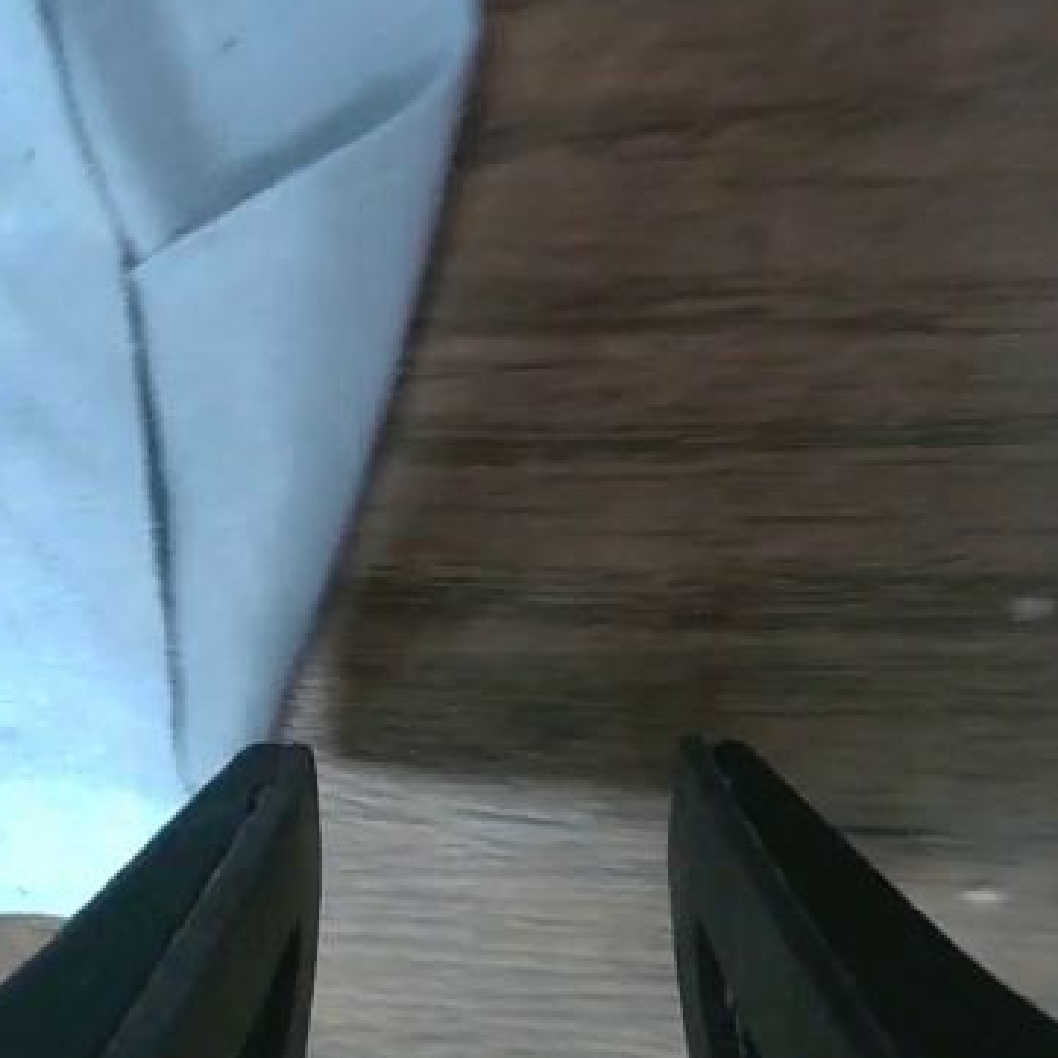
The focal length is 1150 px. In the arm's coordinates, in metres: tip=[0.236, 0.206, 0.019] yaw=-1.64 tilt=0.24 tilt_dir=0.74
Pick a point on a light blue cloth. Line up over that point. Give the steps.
Light blue cloth: pixel (7, 45)
Where the gripper would land: (506, 765)
Gap right in the picture ≈ -0.039 m
Gap up in the picture ≈ 0.061 m
Picture right, in the arm's axes = (cos(yaw), sin(yaw)) = (cos(-1.64), sin(-1.64)) = (-0.069, -0.998)
Picture up, in the arm's axes = (-sin(yaw), cos(yaw)) = (0.998, -0.069)
Move = gap right * picture right + gap up * picture up = -0.039 * (-0.069, -0.998) + 0.061 * (0.998, -0.069) = (0.064, 0.035) m
New position = tip + move = (0.236, 0.206) + (0.064, 0.035) = (0.300, 0.241) m
Length of the move = sqrt(0.064^2 + 0.035^2) = 0.073 m
Lined up to begin with (within 0.02 m)? 0.073 >= 0.02, so no
